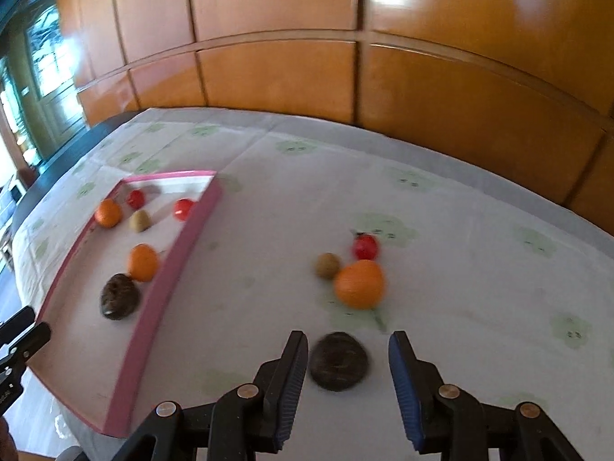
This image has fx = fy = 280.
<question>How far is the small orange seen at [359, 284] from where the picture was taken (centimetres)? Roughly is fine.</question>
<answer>Approximately 21 cm.</answer>
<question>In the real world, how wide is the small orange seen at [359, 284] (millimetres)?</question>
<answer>Approximately 40 mm.</answer>
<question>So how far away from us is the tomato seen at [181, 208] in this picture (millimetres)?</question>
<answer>Approximately 261 mm.</answer>
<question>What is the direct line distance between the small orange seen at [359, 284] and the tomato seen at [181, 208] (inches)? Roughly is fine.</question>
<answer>Approximately 8 in.</answer>
